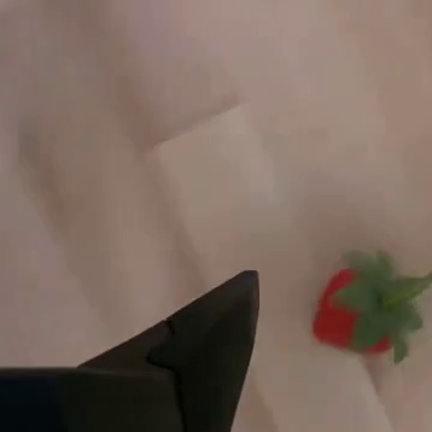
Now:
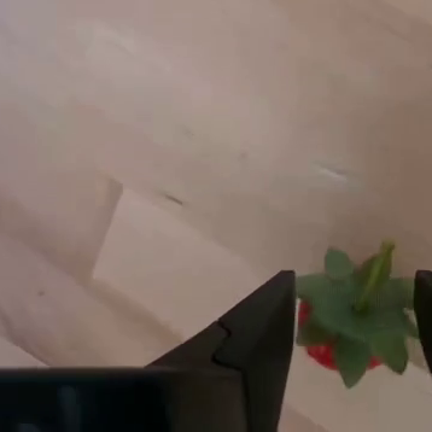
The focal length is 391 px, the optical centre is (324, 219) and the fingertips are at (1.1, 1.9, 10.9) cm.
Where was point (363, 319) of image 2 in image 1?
[386, 313]
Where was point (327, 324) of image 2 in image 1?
[354, 304]
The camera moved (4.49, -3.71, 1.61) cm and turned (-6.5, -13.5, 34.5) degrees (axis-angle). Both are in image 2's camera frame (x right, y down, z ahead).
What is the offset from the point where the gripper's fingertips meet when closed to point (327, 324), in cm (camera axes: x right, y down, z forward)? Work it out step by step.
Same point in image 1: (354, 304)
Lens distortion: small
Corrected for the turn = (354, 304) rotated by (6.5, 13.5, -34.5) degrees = (476, 204)
Parallax in x = 476 - 327 = 149 px
Pixels from centre = 476 - 324 = 152 px
Depth = (focal length * move right - pixels from centre * move ahead) / parallax = (391 * 4.49 - 152 * 1.61) / 149 = (1755.59 - 244.72) / 149 = 1510.87 / 149 = 10.1 cm
Right of the camera = (x - centre x) * depth / focal length = (327 - 324) * 10.1 / 391 = 0.1 cm
Down from the camera = (y - centre y) * depth / focal length = (324 - 219) * 10.1 / 391 = 2.7 cm
Offset = (right, down, depth) - fingertips = (0.1, 2.7, 10.1) - (1.1, 1.9, 10.9) = (-1.0, 0.8, -0.8) cm
Would the fingertips close on that exact spot? yes
